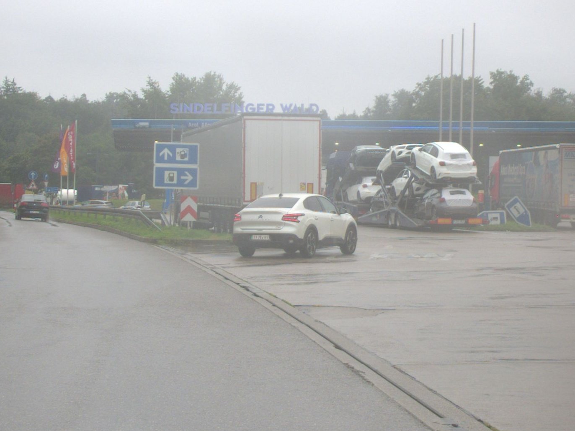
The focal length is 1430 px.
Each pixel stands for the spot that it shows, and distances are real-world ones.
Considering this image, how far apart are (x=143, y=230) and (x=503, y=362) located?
114ft

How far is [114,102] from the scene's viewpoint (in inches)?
1867

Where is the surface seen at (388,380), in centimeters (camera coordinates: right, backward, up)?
(85, -1203, -138)

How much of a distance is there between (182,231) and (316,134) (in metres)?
5.26

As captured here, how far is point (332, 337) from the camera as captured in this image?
51.5 ft

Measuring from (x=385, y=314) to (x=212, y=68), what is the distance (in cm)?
2983

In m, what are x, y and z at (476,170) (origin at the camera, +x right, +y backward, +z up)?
(7.67, -58.20, 1.80)

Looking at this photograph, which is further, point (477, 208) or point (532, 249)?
point (532, 249)

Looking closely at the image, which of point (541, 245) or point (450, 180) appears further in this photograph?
point (541, 245)

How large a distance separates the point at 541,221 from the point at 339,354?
50.7m

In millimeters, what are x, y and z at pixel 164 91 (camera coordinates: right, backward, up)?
(-4069, -47567, 4111)

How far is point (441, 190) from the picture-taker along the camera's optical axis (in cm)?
6095

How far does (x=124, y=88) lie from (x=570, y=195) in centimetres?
2684

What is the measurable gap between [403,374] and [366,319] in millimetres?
5619

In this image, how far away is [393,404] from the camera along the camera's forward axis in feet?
34.6

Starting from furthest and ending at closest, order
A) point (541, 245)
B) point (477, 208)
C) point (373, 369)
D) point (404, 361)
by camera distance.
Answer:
point (541, 245)
point (477, 208)
point (404, 361)
point (373, 369)

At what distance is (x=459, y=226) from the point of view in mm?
58032

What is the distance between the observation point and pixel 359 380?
470 inches

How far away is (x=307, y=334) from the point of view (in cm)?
1584

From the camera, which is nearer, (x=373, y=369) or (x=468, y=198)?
(x=373, y=369)

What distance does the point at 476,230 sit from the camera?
2293 inches

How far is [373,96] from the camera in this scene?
45.3m

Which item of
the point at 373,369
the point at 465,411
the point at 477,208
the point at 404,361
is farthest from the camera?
the point at 477,208
